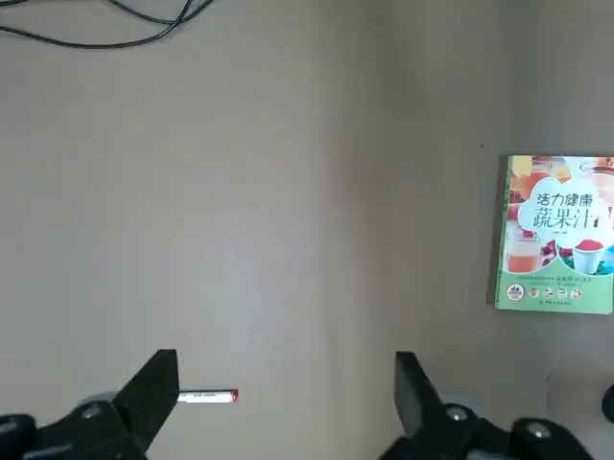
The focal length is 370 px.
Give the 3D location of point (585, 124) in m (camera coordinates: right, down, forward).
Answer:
(0.419, -0.168, 0.557)

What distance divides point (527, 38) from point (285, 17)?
35.5cm

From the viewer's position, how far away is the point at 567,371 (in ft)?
1.999

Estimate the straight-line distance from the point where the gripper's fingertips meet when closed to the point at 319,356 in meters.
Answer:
0.472

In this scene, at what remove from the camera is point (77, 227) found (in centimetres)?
57.5

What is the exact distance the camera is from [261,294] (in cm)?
59.0

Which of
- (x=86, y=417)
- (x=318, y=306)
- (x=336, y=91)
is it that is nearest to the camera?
(x=86, y=417)

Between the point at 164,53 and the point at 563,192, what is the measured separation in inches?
24.82

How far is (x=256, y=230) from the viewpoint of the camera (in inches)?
22.70

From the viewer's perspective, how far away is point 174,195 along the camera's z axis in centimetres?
56.9

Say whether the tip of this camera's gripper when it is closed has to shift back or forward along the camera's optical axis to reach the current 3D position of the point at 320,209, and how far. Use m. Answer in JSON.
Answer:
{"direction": "forward", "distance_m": 0.417}

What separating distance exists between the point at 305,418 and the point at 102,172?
0.510 m

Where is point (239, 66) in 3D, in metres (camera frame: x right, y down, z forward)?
(-0.102, -0.249, 0.545)

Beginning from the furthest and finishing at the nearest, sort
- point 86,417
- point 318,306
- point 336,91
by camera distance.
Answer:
point 318,306 > point 336,91 > point 86,417

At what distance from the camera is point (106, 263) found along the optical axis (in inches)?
22.92

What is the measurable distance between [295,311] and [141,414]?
48.8 cm

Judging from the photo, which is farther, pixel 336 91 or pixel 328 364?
pixel 328 364

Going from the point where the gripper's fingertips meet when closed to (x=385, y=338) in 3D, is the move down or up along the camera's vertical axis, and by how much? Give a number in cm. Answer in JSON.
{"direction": "down", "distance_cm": 11.7}

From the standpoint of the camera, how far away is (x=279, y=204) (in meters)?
0.572

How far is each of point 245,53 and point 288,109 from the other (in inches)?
4.03

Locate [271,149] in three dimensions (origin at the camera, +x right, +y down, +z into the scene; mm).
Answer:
(-57, -129, 561)

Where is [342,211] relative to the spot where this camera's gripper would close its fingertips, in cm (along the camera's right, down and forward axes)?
(5.9, -8.8, 41.7)

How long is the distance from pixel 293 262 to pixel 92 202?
1.058ft

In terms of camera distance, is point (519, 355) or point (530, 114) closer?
point (530, 114)

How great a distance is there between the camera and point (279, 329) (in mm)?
597

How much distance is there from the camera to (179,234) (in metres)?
0.577

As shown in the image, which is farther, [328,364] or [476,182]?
[328,364]
